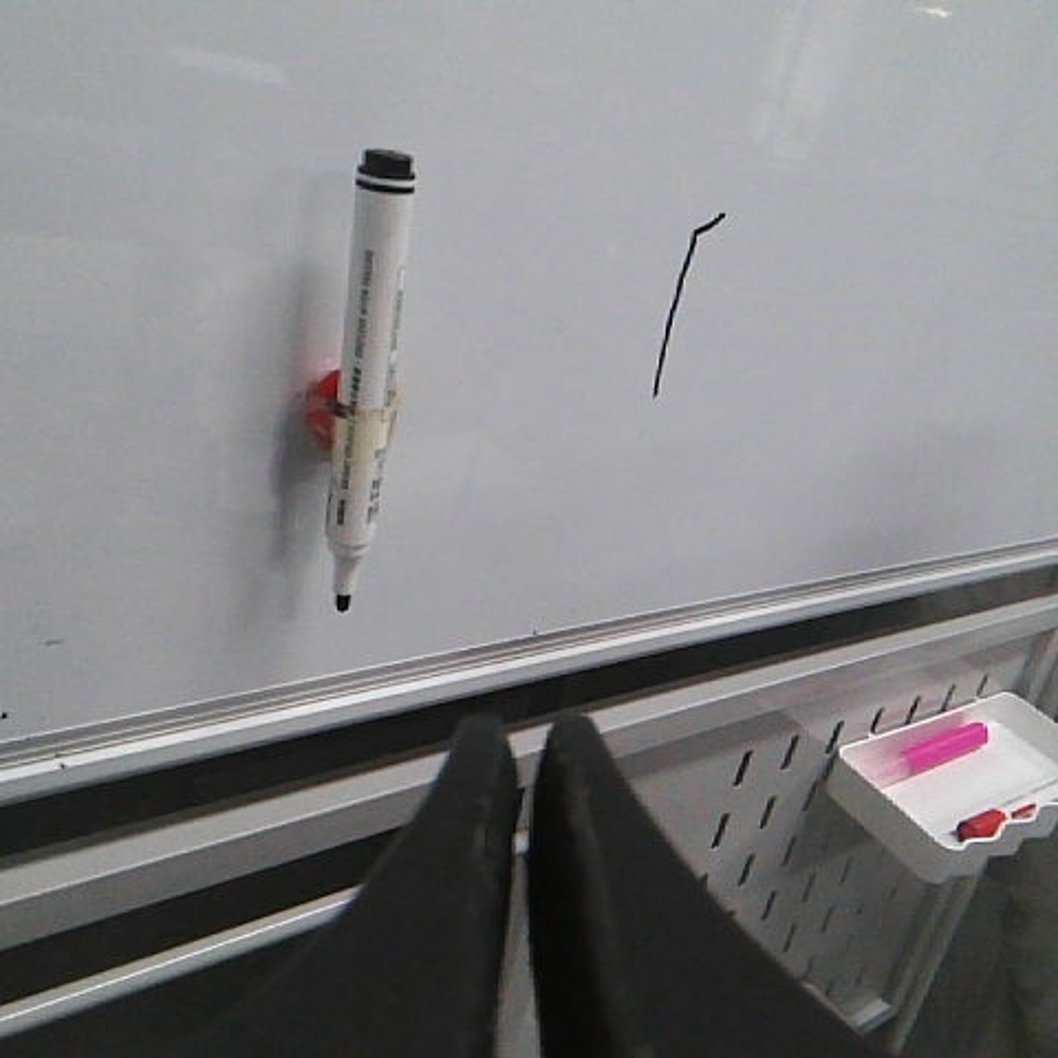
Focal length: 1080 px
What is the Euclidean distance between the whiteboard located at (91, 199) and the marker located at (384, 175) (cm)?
About 7.0 centimetres.
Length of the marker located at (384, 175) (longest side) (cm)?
About 13.4 centimetres.
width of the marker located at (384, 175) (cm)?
About 1.5 centimetres.
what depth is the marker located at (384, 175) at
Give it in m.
About 0.276 metres.
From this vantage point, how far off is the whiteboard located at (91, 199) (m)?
About 0.258 metres.
